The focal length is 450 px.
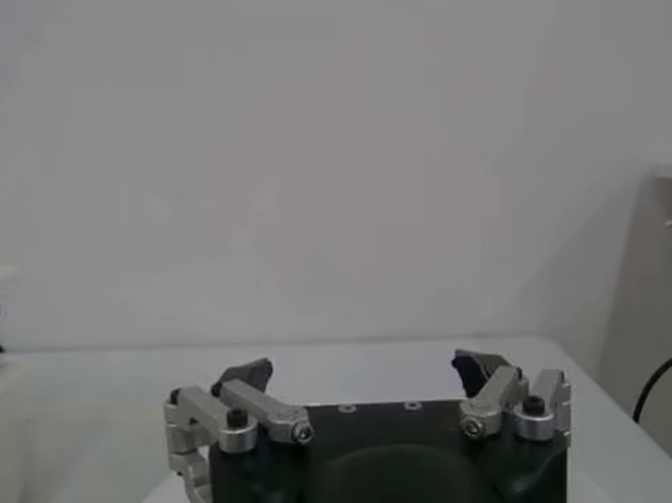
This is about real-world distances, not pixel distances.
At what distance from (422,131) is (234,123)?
21.3 centimetres

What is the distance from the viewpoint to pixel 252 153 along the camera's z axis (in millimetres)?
527

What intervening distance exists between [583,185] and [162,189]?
498 millimetres

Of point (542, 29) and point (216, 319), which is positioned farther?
point (216, 319)

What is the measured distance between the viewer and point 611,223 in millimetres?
530

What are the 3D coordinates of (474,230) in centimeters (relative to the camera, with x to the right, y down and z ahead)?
(16.7, -2.5, 54.4)

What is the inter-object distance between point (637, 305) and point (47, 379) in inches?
28.38

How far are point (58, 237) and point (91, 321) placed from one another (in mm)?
119

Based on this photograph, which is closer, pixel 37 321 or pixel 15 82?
pixel 15 82

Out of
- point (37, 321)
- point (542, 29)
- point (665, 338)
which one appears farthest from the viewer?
point (37, 321)

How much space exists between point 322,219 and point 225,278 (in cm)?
14.7

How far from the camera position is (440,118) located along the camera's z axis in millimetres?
507

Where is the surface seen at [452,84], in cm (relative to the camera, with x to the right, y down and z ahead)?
(12.8, -18.4, 49.6)

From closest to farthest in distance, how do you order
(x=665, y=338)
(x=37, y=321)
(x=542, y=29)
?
1. (x=542, y=29)
2. (x=665, y=338)
3. (x=37, y=321)

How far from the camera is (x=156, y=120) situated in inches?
20.46

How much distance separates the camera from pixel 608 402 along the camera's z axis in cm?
42.5

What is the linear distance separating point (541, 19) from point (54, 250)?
2.080 ft

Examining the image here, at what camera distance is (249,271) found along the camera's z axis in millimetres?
572

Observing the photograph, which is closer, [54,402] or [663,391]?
[54,402]

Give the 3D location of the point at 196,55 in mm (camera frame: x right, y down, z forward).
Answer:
(-153, -214, 497)

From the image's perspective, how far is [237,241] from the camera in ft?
1.839

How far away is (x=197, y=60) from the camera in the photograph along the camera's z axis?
49.8 cm

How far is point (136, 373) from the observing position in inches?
21.14
